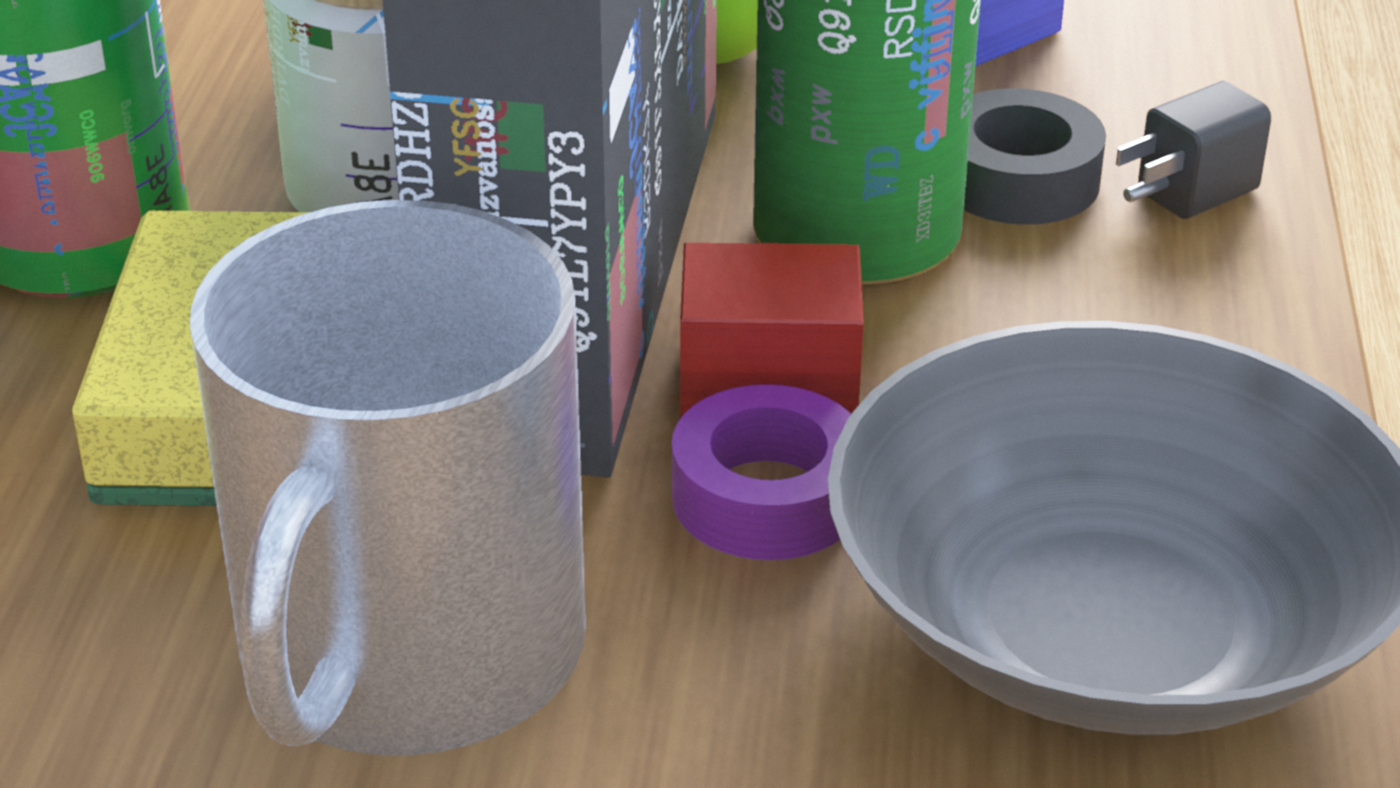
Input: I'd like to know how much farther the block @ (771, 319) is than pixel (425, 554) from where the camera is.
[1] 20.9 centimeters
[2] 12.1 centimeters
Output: [2] 12.1 centimeters
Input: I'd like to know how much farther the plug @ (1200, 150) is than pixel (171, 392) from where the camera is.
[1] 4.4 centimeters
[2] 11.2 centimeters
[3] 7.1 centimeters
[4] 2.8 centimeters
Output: [2] 11.2 centimeters
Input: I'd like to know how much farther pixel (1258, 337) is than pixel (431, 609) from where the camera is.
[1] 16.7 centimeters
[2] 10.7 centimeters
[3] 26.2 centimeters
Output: [1] 16.7 centimeters
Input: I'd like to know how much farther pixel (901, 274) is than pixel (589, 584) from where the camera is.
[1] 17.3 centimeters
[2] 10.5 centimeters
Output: [2] 10.5 centimeters
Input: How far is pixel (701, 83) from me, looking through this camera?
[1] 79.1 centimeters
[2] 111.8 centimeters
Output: [1] 79.1 centimeters
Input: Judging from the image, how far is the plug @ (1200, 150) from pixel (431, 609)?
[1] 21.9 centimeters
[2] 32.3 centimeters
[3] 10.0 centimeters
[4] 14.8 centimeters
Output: [2] 32.3 centimeters
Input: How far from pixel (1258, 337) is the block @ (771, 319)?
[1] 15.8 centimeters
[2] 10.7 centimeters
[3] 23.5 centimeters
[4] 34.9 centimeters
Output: [1] 15.8 centimeters
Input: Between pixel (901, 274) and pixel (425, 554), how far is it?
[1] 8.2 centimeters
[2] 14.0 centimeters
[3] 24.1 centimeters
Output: [3] 24.1 centimeters
